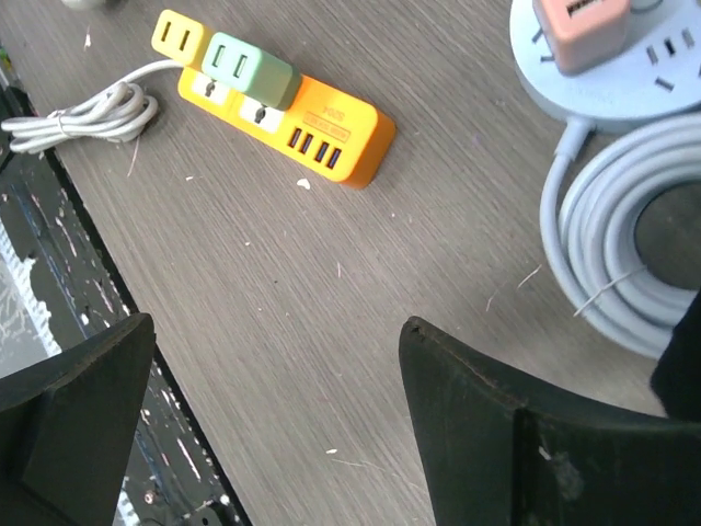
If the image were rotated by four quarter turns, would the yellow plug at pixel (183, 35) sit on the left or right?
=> Left.
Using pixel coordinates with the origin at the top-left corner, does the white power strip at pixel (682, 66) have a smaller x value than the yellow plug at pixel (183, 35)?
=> No.
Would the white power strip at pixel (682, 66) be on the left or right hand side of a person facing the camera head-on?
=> Left.
